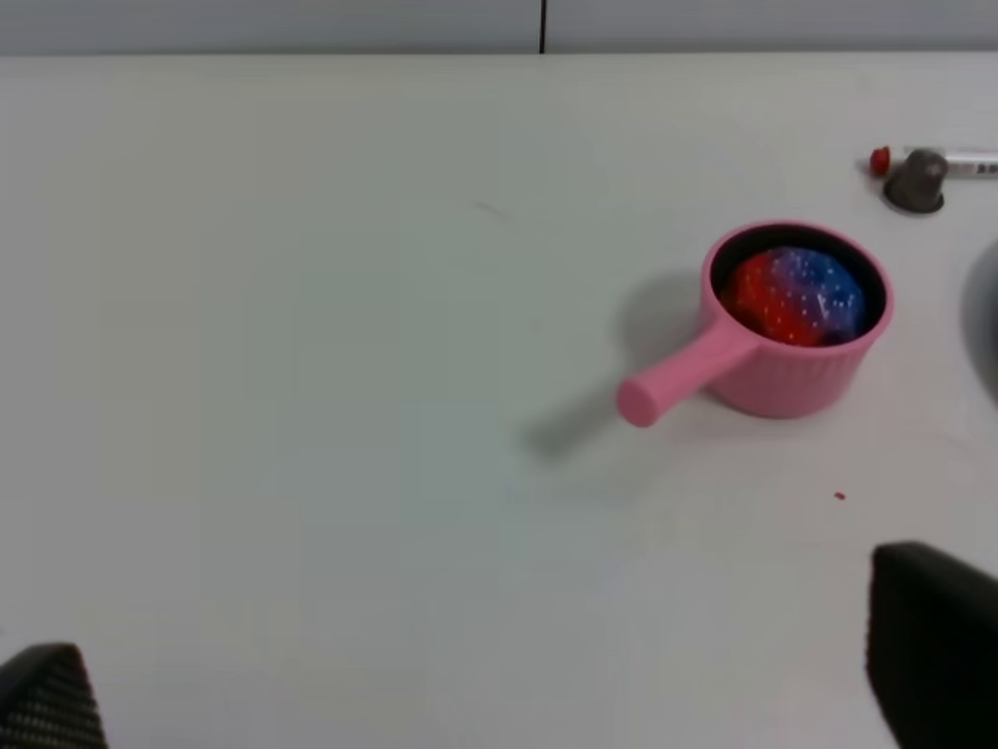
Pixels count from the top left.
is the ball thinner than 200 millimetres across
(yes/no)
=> yes
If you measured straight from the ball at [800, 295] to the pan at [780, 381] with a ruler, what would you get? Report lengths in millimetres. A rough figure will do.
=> about 41 millimetres
